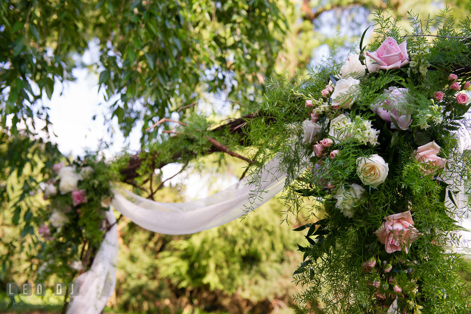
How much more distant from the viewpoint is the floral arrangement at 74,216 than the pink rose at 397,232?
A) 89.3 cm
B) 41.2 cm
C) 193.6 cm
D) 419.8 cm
A) 89.3 cm
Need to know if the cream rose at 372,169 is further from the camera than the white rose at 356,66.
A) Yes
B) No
B) No
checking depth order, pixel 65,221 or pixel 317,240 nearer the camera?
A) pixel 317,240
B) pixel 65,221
A) pixel 317,240
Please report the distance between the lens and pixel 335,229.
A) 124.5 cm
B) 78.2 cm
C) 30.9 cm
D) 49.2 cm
B) 78.2 cm
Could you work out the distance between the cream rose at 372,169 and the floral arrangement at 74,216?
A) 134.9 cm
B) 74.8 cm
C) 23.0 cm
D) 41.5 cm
A) 134.9 cm
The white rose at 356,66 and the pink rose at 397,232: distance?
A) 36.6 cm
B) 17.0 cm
A) 36.6 cm
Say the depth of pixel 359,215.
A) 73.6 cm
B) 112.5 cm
A) 73.6 cm
